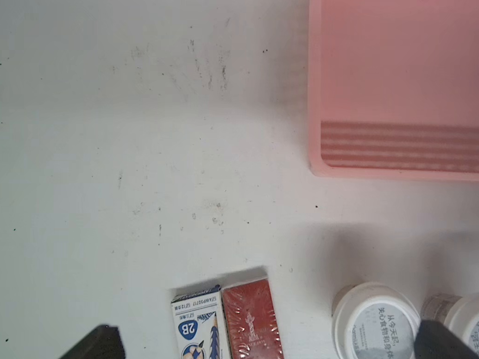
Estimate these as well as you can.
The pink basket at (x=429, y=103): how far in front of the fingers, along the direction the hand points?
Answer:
roughly 0.276 m
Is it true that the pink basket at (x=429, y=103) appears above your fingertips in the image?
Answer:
yes
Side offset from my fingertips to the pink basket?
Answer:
right: 0.178 m
